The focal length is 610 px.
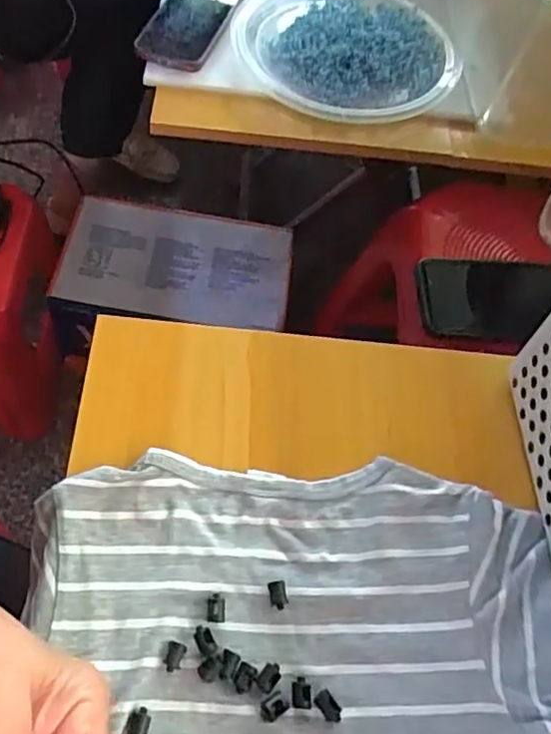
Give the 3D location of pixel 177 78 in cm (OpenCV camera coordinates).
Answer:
(-10.5, -30.3, 61.8)

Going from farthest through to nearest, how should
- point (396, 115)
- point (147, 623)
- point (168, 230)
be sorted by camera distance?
point (168, 230) > point (396, 115) > point (147, 623)

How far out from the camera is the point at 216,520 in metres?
0.372

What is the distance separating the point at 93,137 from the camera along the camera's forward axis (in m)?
0.898

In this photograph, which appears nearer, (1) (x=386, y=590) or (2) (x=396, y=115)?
(1) (x=386, y=590)

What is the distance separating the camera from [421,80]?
25.74 inches

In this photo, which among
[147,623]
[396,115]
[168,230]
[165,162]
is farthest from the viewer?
[165,162]

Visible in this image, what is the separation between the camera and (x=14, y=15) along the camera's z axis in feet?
2.398

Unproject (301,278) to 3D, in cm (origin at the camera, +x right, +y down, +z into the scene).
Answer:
(3.7, -15.2, 104.9)

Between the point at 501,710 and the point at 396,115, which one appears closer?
the point at 501,710

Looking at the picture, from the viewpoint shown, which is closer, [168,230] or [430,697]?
[430,697]

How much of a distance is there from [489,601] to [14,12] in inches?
32.40

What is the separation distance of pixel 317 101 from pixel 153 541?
1.539ft

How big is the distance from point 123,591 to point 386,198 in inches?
28.48

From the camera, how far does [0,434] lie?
0.888 m

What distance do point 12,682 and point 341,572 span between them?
0.193 m

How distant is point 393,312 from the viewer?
2.462ft

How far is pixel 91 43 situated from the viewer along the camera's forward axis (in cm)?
76.6

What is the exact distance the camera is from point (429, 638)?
14.29 inches

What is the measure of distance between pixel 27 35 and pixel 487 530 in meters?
0.802

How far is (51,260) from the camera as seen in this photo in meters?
0.865

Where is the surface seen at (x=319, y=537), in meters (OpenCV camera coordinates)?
(0.023, 0.100, 0.380)

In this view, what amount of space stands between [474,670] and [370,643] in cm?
5.5
